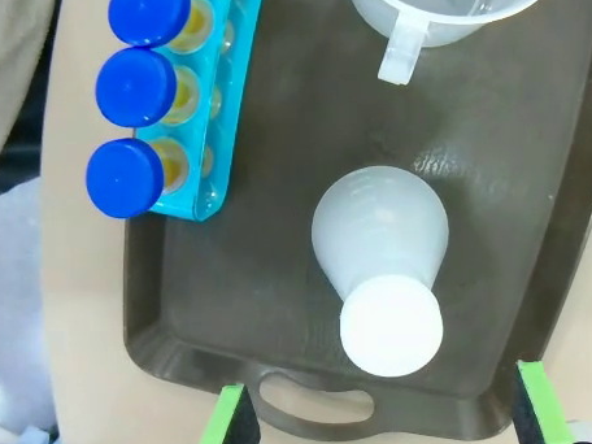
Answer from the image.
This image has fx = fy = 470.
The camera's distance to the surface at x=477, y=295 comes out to 29.9 centimetres.
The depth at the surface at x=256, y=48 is 27.8 centimetres.
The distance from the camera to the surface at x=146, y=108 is 18.3 centimetres.
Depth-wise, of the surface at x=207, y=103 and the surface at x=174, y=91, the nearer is the surface at x=174, y=91.
